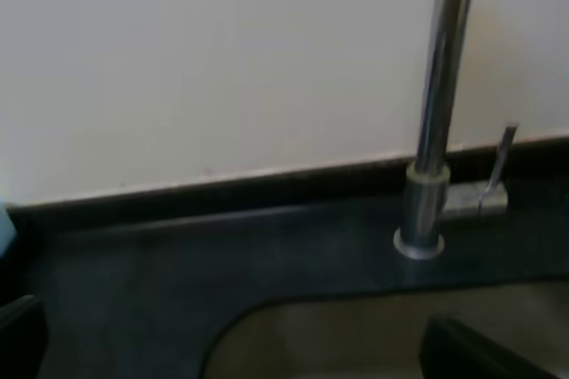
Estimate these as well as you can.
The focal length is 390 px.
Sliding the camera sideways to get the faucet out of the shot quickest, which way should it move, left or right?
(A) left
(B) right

(A) left

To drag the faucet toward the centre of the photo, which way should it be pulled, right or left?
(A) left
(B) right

(A) left

